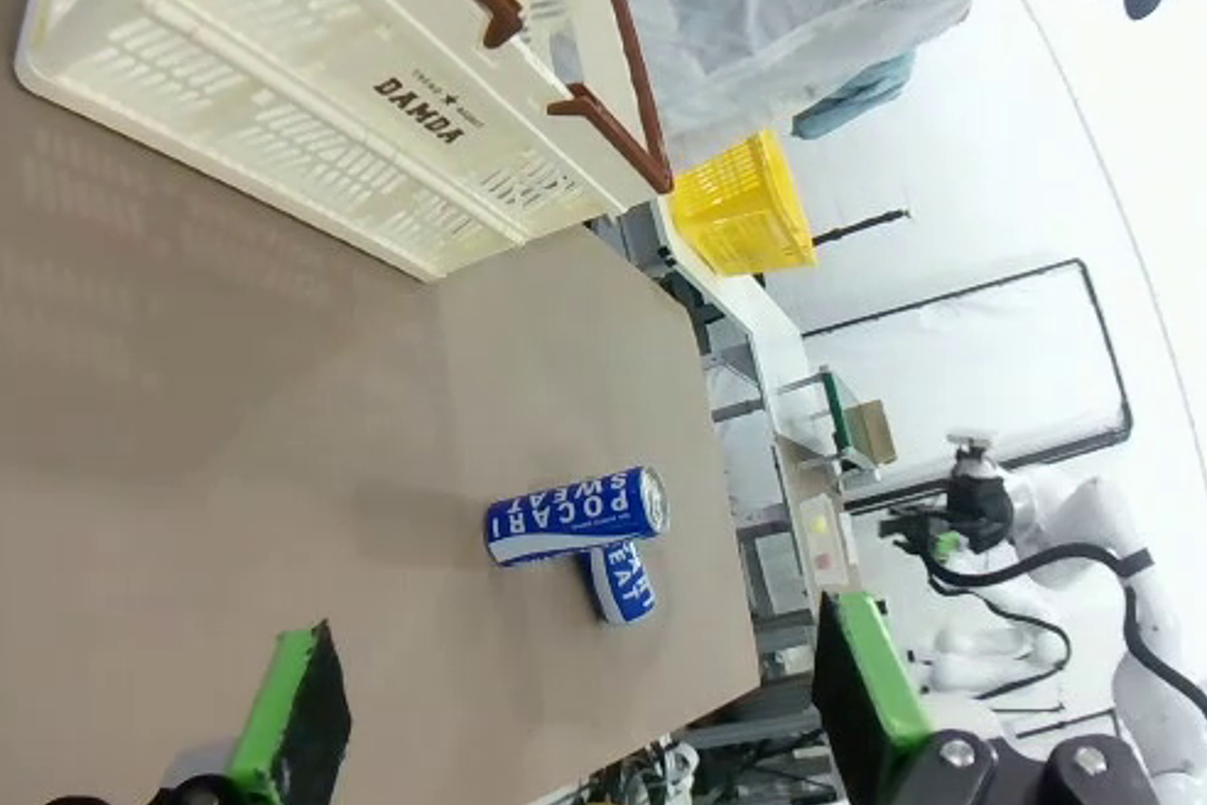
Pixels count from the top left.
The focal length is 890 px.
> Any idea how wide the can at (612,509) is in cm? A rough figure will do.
approx. 5 cm
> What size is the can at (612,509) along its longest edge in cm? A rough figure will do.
approx. 14 cm
